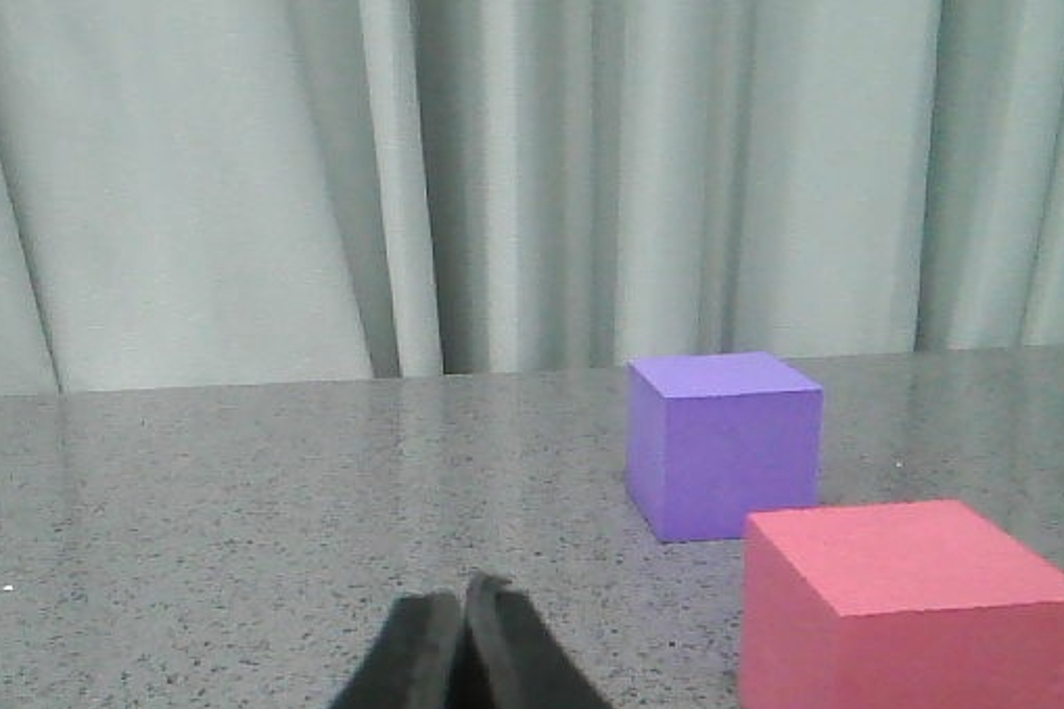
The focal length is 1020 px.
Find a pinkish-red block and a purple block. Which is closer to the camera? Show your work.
Pinkish-red block: at (918, 651), depth ≈ 22.9 cm
Purple block: at (728, 425), depth ≈ 38.9 cm
Compare the depths: 22.9 < 38.9
Closer: pinkish-red block
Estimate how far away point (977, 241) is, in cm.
65.4
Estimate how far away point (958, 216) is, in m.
0.661
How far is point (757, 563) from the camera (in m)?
0.275
